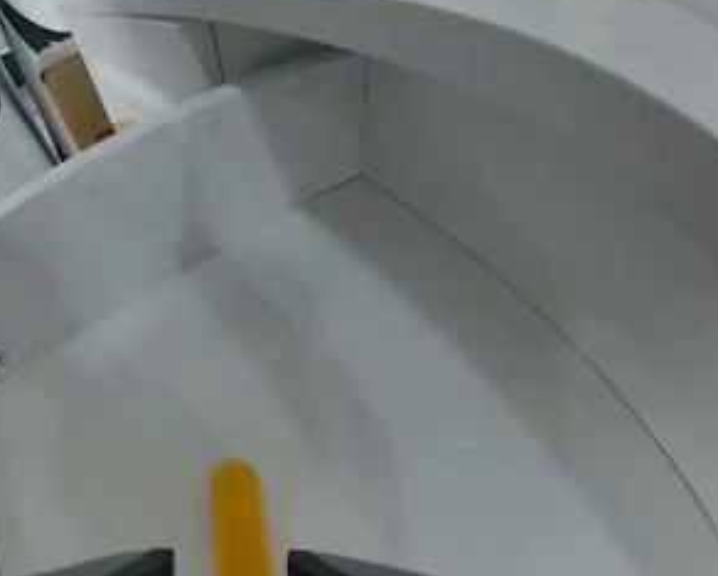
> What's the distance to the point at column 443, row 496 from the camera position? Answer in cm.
about 13.9 cm
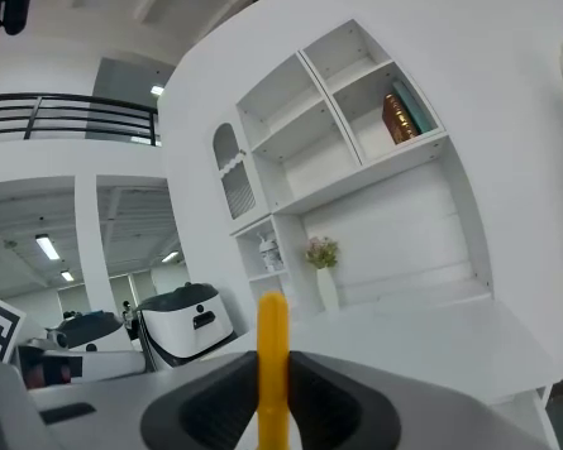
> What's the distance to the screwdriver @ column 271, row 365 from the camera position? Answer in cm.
about 8.6 cm
